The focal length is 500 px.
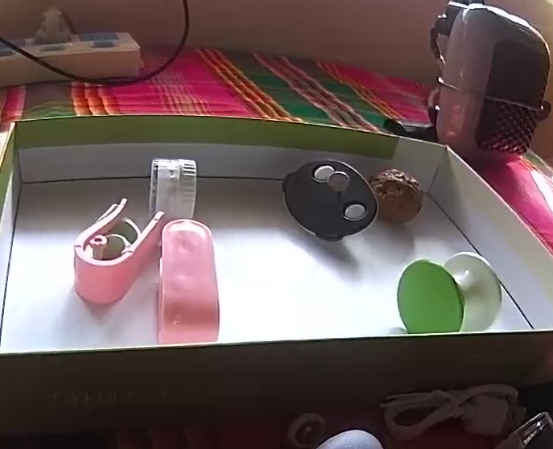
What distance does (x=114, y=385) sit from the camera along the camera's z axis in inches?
4.43

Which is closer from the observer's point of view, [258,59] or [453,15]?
[453,15]

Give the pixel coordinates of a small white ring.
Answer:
(307, 430)

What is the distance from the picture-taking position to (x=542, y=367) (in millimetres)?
179

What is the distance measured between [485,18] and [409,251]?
8.90 inches

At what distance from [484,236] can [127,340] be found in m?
0.20

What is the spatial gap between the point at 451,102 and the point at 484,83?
34mm

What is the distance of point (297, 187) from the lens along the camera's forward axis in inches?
9.30

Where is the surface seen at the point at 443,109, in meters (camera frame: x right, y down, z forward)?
(0.138, -0.100, 0.386)

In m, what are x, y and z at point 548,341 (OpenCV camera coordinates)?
(0.106, 0.035, 0.167)

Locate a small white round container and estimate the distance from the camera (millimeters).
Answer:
(174, 184), 201 millimeters

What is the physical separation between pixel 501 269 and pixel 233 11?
398 millimetres

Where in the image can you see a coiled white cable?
(451, 409)

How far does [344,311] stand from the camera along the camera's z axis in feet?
0.63

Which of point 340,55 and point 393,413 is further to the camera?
point 340,55

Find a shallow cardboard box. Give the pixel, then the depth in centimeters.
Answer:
(274,376), 12.8 centimeters

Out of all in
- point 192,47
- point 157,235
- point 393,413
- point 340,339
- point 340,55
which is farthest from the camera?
point 340,55

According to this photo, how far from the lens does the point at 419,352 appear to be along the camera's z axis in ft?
0.47

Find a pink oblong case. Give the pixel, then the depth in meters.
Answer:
(190, 283), 0.150 meters

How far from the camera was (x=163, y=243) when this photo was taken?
0.528 ft

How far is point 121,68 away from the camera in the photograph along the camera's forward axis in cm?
38.4

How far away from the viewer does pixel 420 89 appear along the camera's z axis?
1.951 ft

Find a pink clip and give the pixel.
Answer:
[113, 259]
